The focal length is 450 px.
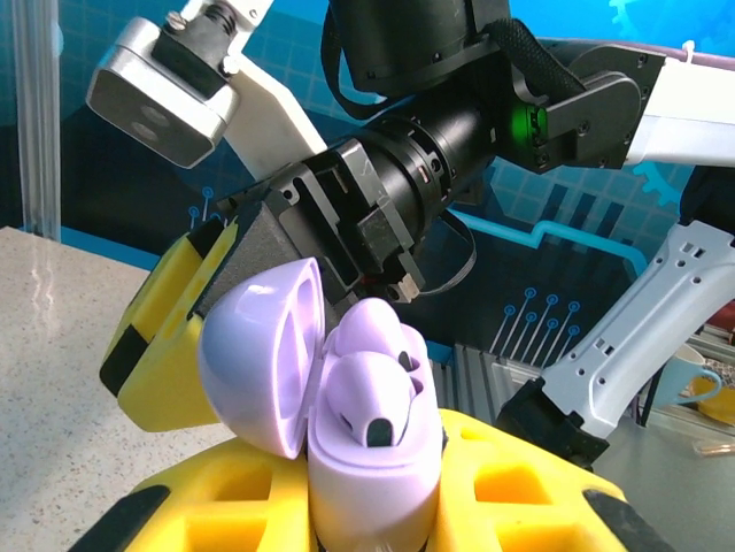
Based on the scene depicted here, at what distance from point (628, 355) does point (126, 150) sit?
735 mm

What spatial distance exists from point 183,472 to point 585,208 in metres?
0.688

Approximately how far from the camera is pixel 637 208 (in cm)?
64.1

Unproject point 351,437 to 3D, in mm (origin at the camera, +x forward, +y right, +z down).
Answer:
(64, -2, 23)

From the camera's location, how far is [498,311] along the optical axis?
0.723 m

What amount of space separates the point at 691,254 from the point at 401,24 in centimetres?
32.1

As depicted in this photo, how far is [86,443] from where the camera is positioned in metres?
0.409

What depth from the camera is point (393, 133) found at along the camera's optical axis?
0.626ft

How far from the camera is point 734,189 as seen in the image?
34.8 centimetres

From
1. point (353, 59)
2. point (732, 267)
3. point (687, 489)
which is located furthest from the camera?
point (687, 489)

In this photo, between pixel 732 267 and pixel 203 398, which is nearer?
pixel 203 398

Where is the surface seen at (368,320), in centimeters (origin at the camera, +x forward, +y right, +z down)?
(7.2, 0.0, 0.7)

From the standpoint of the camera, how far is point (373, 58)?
185 millimetres

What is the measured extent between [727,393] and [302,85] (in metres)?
0.838

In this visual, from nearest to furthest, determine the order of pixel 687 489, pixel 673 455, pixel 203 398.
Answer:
pixel 203 398, pixel 687 489, pixel 673 455

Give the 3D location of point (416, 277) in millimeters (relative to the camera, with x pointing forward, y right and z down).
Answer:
(161, 18, 1)

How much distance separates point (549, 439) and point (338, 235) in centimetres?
32.7

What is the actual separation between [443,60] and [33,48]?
0.720 meters

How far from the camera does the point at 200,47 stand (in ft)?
0.463

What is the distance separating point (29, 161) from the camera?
27.37 inches

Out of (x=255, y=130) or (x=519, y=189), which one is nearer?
(x=255, y=130)

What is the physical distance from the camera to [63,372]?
1.559 feet
